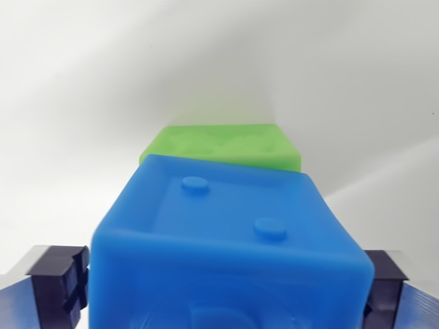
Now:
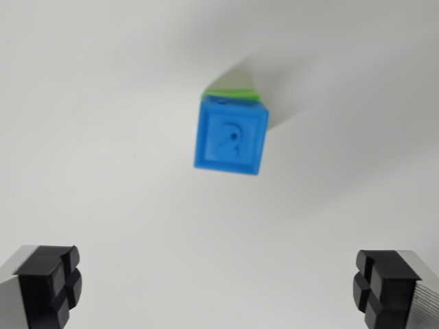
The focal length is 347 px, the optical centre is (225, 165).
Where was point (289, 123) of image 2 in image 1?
[350, 195]
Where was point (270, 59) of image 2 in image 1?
[314, 58]
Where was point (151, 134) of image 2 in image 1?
[54, 220]
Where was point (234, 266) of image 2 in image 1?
out of view
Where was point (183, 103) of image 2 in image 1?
[119, 156]
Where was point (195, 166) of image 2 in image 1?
out of view
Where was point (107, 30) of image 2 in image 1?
out of view
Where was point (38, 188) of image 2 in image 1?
out of view
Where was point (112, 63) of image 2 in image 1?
out of view
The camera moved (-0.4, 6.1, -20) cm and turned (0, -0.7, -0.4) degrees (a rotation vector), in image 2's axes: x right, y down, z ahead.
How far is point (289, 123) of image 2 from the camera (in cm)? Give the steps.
In image 1: (350, 195)
Lens distortion: small
With the camera's turn undone = (350, 195) rotated by (0, 0.7, 0.4) degrees = (355, 196)
Shift in y = 196 − 123 = 73 px
Pixels from centre = 196 − 165 = 31 px
Depth = (focal length × move down − pixels from centre × move ahead) / shift = (347 × 6.1 − 31 × (-20)) / 73 = (2116.7 − (-620)) / 73 = 2736.7 / 73 = 37.5 cm
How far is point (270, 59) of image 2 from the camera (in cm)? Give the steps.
In image 1: (314, 58)
Lens distortion: small
With the camera's turn undone = (314, 58) rotated by (0, 0.7, 0.4) degrees = (319, 58)
Shift in x = 319 − 270 = 49 px
Pixels from centre = 319 − 225 = 94 px
Depth = (focal length × move right − pixels from centre × move ahead) / shift = (347 × (-0.4) − 94 × (-20)) / 49 = (-138.8 − (-1880)) / 49 = 1741.2 / 49 = 35.5 cm
